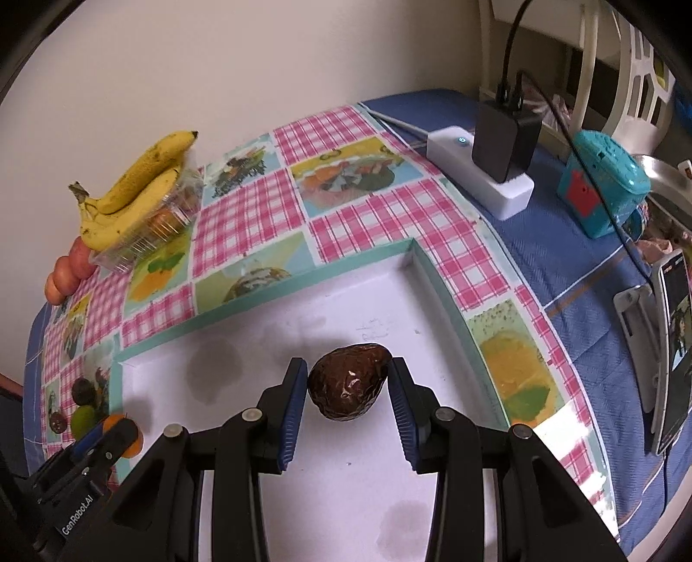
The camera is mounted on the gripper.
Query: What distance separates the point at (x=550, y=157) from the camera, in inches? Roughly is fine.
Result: about 9 inches
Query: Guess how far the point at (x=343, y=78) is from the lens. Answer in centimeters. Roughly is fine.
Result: about 31 centimeters
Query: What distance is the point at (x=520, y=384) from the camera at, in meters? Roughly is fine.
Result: about 0.14 meters
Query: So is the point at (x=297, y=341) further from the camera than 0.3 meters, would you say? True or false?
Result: false
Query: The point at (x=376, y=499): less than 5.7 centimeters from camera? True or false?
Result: false
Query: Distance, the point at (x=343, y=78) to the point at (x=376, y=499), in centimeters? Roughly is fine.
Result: about 49 centimeters
